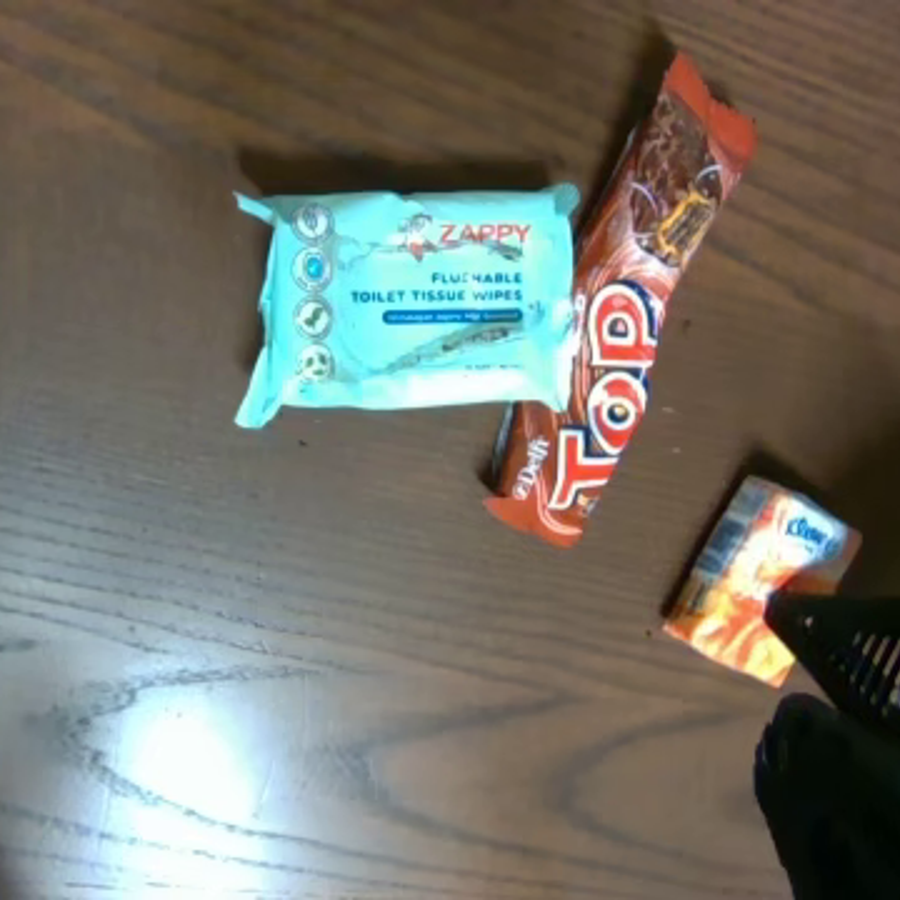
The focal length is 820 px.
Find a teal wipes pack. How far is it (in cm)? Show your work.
Pixel: (416, 303)
Edges: (260, 310), (567, 301)
Size in pixels = √((567 − 260)² + (310 − 301)²) = 307 px
Physical size ≈ 10.8 cm
Distance = focal length × physical size / size in pixels = 820 × 10.8 / 307 = 28.8 cm
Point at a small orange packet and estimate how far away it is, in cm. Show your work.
Pixel: (776, 546)
Edges: (717, 659), (807, 500)
Size in pixels = √((807 − 717)² + (659 − 500)²) = 183 px
Physical size ≈ 7.4 cm
Distance = focal length × physical size / size in pixels = 820 × 7.4 / 183 = 33.2 cm
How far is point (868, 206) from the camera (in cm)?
33.8
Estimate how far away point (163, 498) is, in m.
0.30
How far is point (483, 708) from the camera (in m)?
0.34
